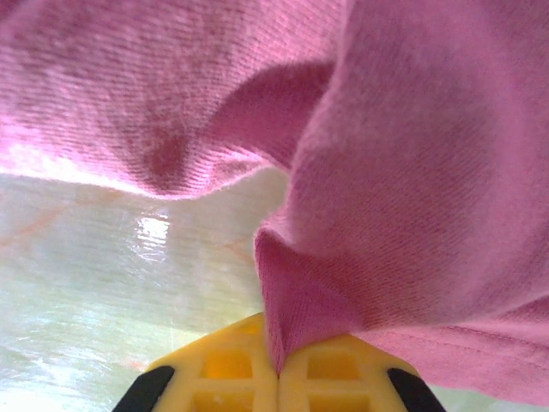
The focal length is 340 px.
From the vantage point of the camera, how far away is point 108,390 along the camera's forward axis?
0.10 m

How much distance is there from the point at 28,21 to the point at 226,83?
1.23 inches

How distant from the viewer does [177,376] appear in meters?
0.06

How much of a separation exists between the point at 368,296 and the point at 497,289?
0.03 metres

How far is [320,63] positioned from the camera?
64 mm

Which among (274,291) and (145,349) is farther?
(145,349)

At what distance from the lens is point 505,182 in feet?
0.23

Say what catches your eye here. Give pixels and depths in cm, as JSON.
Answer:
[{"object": "pink cloth", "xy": [412, 171], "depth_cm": 7.0}]

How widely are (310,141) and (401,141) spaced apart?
0.061ft

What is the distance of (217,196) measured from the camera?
0.08 meters

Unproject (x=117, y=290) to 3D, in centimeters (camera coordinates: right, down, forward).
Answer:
(-4.1, 2.2, 8.8)

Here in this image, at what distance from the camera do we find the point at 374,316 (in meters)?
0.09

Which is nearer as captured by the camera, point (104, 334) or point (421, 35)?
point (421, 35)

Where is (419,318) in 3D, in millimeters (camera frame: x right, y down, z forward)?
(36, 28, 84)

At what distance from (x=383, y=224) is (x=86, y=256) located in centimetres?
7.2

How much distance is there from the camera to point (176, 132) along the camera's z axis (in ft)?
0.20

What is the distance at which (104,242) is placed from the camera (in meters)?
0.08
